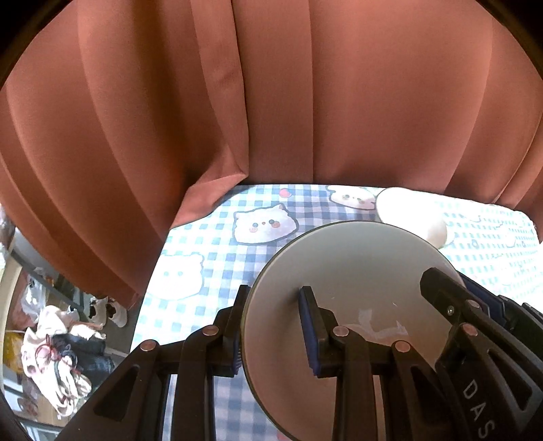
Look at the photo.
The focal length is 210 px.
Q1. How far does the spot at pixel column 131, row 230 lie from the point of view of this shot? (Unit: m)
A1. 0.400 metres

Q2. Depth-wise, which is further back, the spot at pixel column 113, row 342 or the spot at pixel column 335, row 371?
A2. the spot at pixel column 113, row 342

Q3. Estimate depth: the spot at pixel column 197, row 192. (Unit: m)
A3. 0.345 metres

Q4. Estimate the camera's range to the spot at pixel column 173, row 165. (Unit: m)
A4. 0.367 metres

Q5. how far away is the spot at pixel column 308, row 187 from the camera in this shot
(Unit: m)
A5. 0.388 metres

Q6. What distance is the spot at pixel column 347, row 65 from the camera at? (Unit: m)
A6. 0.201 metres

